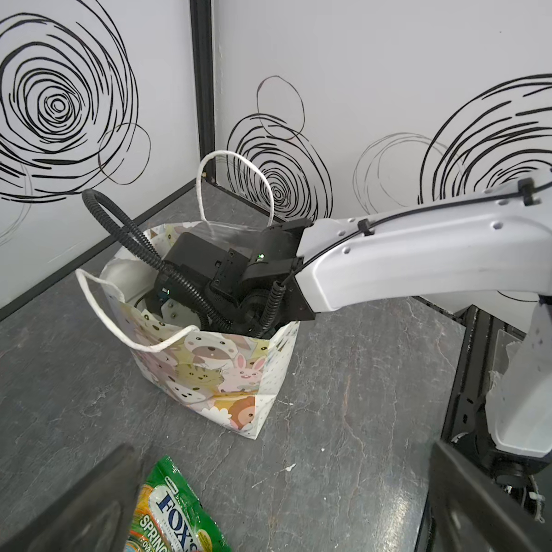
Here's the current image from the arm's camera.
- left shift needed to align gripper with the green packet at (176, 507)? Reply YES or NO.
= YES
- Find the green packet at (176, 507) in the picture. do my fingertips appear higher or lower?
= higher
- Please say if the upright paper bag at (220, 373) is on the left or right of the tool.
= left
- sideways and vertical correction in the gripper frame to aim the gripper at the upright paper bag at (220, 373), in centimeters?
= left by 6.8; down by 14.0
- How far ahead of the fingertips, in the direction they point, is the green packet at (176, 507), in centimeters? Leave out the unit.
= 15.4
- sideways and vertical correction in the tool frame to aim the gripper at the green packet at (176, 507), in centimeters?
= left by 13.1; down by 31.0
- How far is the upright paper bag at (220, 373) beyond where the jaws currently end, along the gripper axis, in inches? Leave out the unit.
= 7.2
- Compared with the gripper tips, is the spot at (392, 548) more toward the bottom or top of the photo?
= bottom
